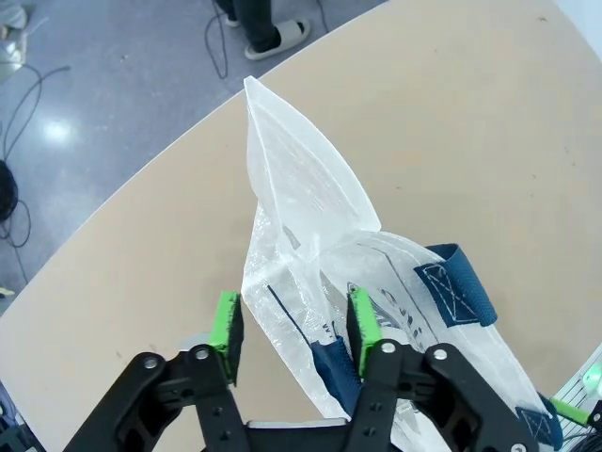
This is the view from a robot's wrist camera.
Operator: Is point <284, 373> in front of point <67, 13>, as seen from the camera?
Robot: Yes.
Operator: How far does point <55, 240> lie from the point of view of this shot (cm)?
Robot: About 134.6 cm.
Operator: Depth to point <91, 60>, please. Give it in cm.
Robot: About 135.9 cm.
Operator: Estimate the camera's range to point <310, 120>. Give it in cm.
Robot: About 37.4 cm.
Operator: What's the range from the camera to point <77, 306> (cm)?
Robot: About 39.1 cm.
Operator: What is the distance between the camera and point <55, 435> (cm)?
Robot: About 39.3 cm.
